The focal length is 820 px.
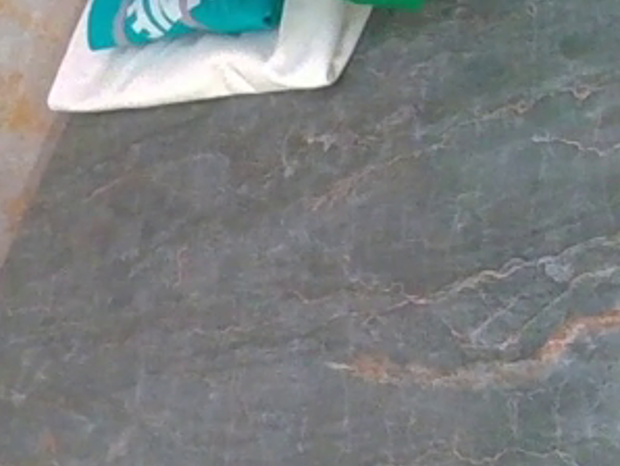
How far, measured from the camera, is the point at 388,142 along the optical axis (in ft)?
1.233

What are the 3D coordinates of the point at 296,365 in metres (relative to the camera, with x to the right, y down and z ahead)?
(-0.006, 0.058, 0.359)

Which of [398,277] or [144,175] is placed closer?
[398,277]

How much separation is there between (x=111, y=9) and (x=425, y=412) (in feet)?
1.215

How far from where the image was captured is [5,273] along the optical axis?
59.7 centimetres

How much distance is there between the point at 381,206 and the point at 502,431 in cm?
11.7

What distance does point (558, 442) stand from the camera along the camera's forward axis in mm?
270

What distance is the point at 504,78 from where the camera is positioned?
0.346 m

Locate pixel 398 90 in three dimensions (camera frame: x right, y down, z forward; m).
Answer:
(0.039, -0.065, 0.385)

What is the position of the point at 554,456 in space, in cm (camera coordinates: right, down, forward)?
(7.8, 7.2, 26.9)

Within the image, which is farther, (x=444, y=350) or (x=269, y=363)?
(x=269, y=363)

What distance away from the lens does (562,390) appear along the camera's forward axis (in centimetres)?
27.5

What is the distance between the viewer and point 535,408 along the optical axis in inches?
11.00

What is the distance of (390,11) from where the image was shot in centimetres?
41.1

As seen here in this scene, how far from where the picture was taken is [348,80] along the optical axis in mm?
411

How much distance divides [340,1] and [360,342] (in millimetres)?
176

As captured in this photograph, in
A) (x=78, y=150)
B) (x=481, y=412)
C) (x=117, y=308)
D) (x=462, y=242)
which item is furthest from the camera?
(x=78, y=150)

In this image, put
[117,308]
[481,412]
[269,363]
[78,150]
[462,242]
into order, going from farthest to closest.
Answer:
[78,150]
[117,308]
[269,363]
[462,242]
[481,412]

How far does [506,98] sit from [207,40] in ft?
0.669

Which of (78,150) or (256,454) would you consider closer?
(256,454)

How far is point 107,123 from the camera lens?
57.3 cm

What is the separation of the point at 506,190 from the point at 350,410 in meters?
0.105

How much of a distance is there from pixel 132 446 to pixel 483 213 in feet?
0.710
